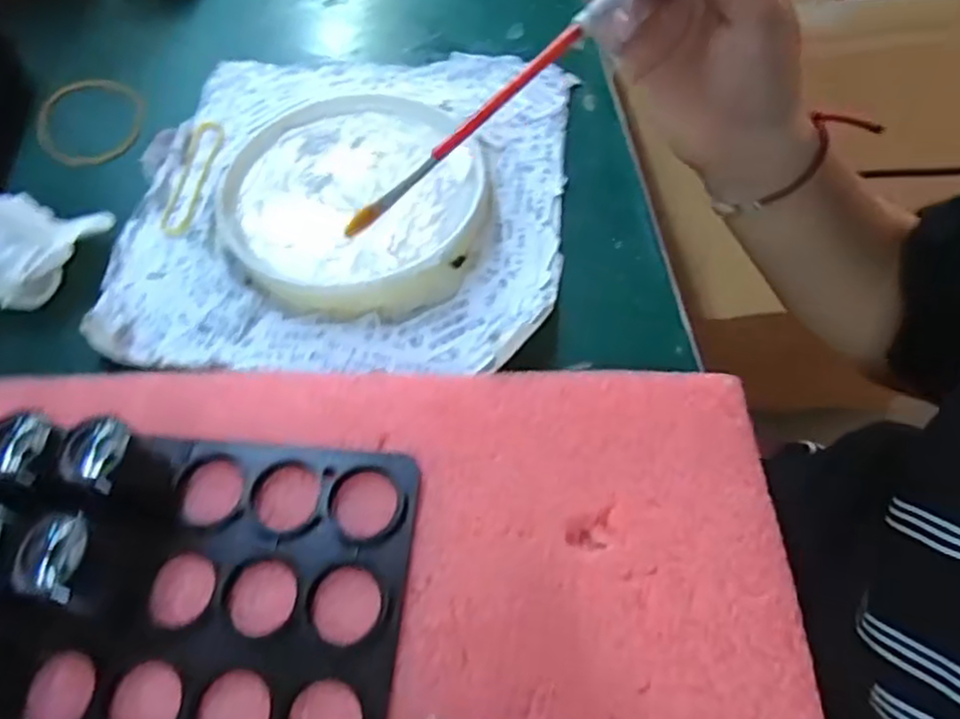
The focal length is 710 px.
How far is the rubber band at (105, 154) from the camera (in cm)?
38.6
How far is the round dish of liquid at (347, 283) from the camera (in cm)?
32.6
